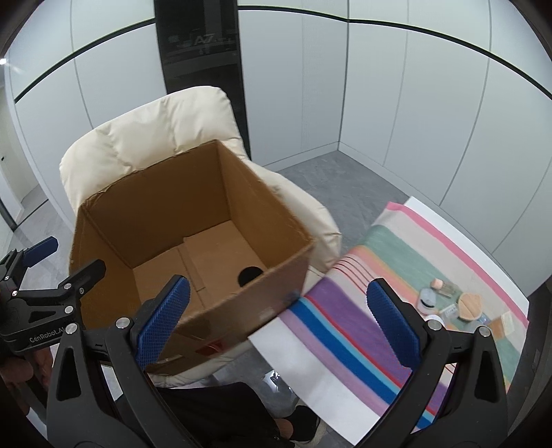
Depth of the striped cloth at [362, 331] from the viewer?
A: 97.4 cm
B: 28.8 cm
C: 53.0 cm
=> B
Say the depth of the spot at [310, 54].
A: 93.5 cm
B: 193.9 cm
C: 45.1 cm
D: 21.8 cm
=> A
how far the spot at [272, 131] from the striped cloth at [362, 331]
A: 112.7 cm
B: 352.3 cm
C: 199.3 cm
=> A
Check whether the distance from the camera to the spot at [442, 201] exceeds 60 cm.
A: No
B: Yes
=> B
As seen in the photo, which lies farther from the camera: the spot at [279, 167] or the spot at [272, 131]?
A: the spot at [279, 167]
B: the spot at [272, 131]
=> A
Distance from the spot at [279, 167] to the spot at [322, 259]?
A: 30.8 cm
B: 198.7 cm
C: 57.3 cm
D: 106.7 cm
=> D
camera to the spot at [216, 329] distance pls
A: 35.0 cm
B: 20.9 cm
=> B
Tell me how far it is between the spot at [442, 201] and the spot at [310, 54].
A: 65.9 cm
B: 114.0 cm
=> B
